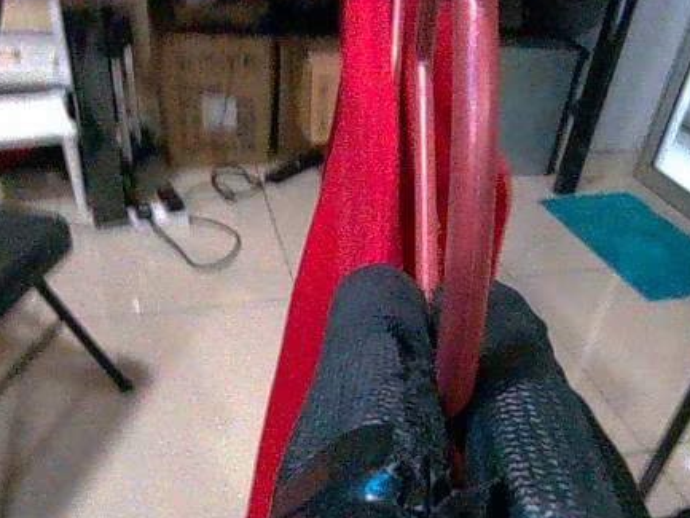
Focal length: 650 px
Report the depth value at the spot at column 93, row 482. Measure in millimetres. 1079 mm.
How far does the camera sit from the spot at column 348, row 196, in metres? 0.129 m.
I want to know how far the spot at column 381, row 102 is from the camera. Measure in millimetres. 143 mm.
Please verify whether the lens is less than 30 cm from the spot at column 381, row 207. Yep.
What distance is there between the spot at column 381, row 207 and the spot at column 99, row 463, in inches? 44.4 in.
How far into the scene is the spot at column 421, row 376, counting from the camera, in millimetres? 65 mm.
